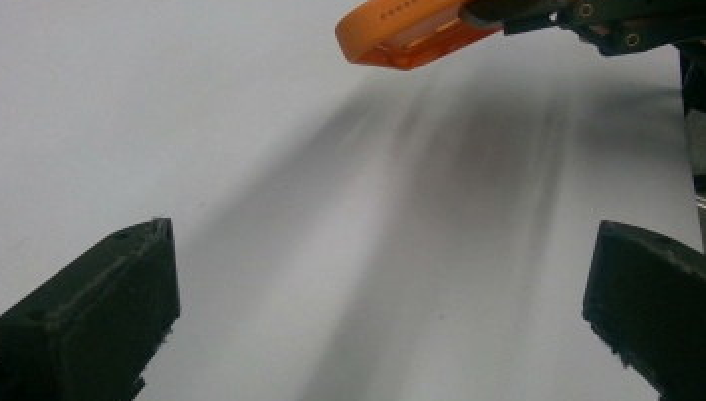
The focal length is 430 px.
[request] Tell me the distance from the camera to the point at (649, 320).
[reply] Roughly 75 millimetres from the viewpoint.
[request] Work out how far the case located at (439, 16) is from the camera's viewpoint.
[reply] The depth is 186 millimetres.
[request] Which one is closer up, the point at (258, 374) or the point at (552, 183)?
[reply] The closer one is the point at (258, 374).
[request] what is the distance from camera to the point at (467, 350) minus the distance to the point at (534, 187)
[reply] About -70 millimetres.
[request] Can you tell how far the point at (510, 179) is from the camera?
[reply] Approximately 260 millimetres.
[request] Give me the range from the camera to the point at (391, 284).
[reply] I'd estimate 202 millimetres.
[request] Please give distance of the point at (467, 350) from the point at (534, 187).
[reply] Approximately 117 millimetres.
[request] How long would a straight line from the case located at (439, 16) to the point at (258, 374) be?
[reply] Approximately 165 millimetres.
